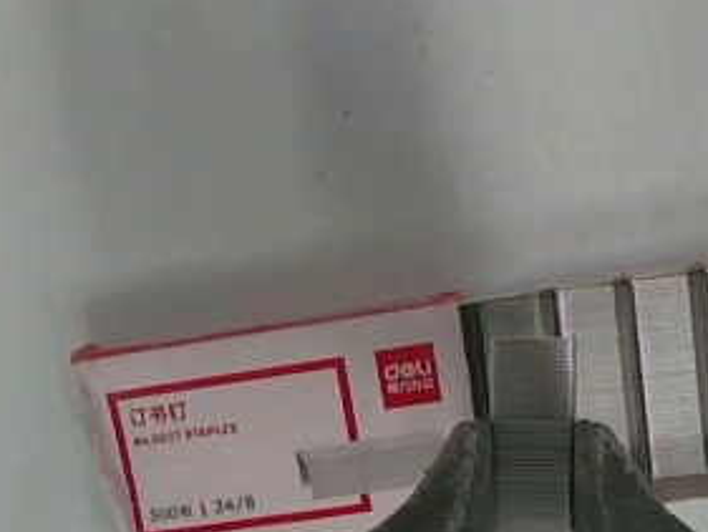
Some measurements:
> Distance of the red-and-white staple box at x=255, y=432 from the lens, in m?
about 0.167 m
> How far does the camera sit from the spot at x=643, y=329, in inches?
about 6.2 in
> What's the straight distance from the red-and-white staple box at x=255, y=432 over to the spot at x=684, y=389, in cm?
about 7.1 cm
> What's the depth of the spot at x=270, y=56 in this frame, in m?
about 0.174 m
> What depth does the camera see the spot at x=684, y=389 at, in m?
about 0.156 m
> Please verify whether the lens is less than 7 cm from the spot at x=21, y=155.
no
